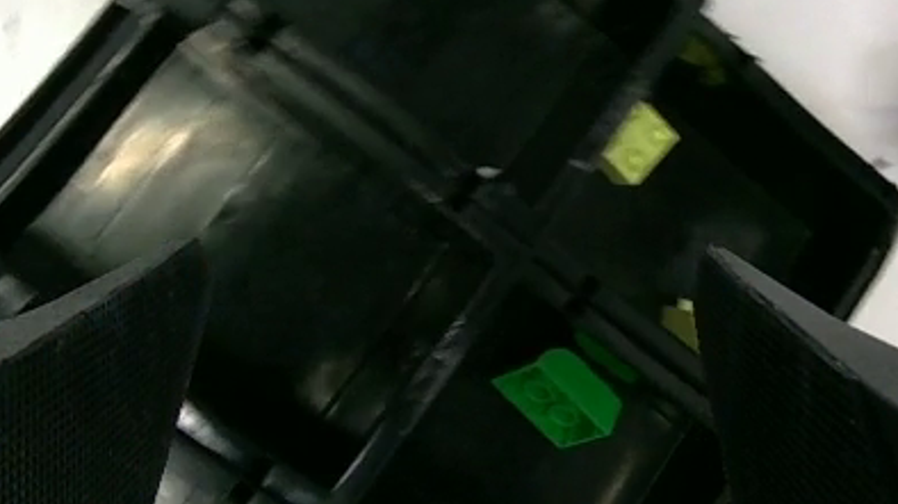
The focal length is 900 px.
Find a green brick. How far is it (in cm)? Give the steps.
Position in the image: (554, 397)
Endpoints: (528, 363), (602, 437)
Apparent size = √((602 - 528)² + (437 - 363)²) = 105 px
True size ≈ 4.8 cm
Depth = focal length × true size / apparent size = 900 × 4.8 / 105 = 41.1 cm
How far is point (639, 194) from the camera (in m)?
0.432
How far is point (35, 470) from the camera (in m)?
0.094
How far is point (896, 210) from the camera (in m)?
0.389
